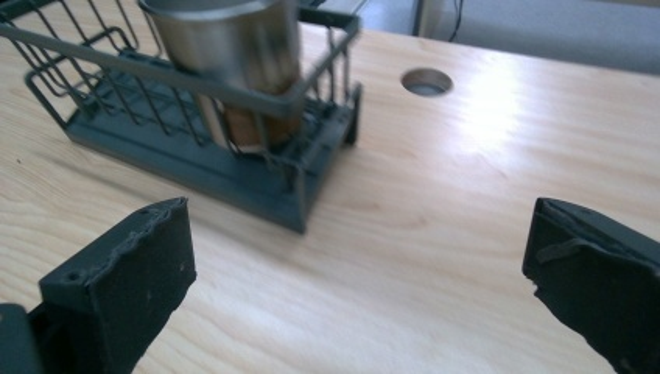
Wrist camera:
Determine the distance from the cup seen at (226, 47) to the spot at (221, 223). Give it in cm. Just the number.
12.2

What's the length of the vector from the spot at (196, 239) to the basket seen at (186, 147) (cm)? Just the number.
7.3

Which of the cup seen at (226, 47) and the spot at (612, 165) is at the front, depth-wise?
cup seen at (226, 47)

